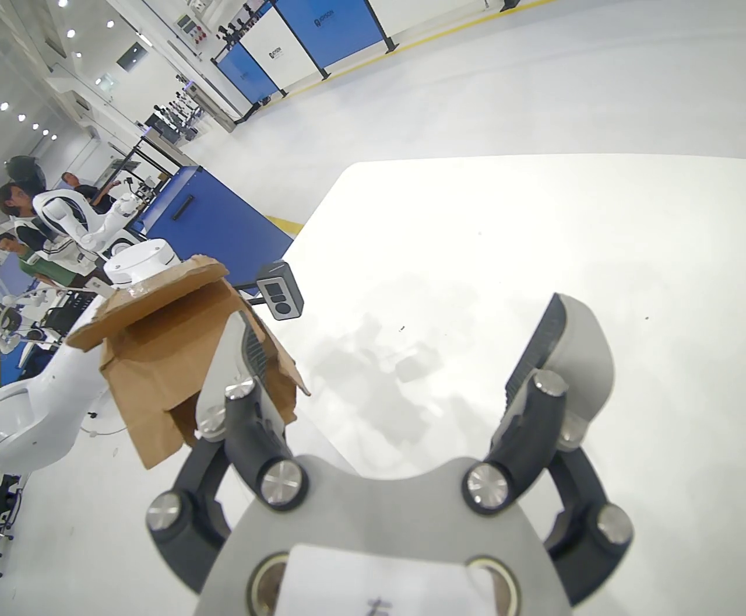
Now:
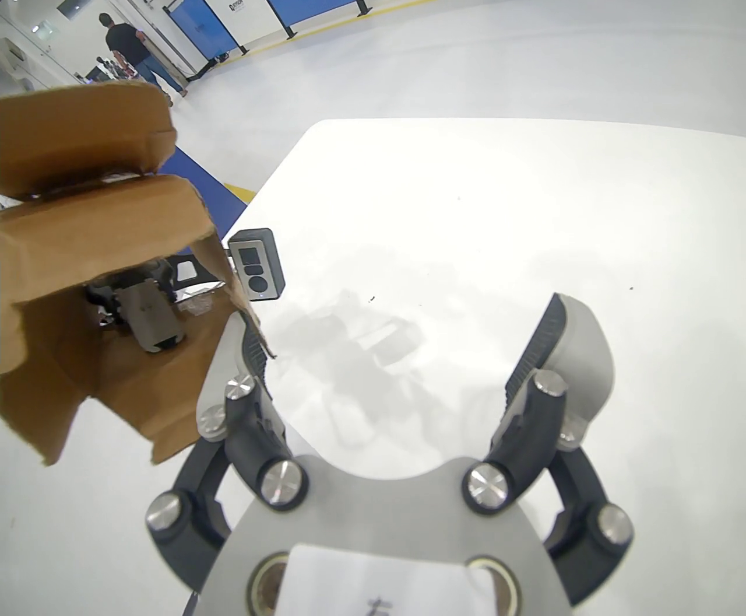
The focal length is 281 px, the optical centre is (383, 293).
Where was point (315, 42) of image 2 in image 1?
[347, 81]
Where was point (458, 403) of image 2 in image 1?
[474, 420]
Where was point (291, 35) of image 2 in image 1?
[326, 76]
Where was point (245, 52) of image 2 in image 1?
[284, 95]
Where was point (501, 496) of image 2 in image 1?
on the gripper
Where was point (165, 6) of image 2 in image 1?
[213, 57]
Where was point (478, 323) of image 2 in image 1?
[492, 346]
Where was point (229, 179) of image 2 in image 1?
[273, 213]
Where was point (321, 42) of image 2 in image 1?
[353, 80]
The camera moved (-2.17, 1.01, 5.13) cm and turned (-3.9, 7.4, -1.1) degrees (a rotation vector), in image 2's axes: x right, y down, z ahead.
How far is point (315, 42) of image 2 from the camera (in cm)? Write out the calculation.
Same point in image 1: (347, 81)
Lens distortion: too large to triangulate
Depth ≈ 334.1 cm
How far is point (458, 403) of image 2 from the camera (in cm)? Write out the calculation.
Same point in image 1: (474, 420)
Lens distortion: small
Corrected for the turn = (474, 420) rotated by (3.9, -7.4, 1.1) degrees = (431, 395)
Shift in x = 431 − 458 = -27 px
Pixels from centre = 431 − 383 = 48 px
Depth = (focal length × move right − pixels from centre × move ahead) / shift = (281 × (-2.17) − 48 × 5.13) / (-27) = (-609.77 − 246.24) / (-27) = -856.01 / (-27) = 31.7 cm
